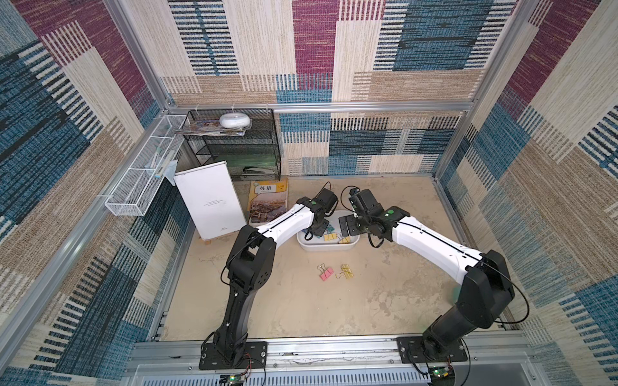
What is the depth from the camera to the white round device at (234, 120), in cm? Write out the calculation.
Edge pixels: (219, 120), (249, 120)
Real size ≈ 11.1 cm
Size in the image = 249 - 219 = 30 px
Focal length ≈ 240 px
Depth = focal length × real size / size in the image = 240 × 11.1 / 30 = 88.8 cm
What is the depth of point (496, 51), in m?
0.821
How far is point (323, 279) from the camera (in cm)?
89.4
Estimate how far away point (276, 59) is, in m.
0.829
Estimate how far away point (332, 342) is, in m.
0.785
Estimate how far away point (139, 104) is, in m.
0.818
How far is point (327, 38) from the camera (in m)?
0.785
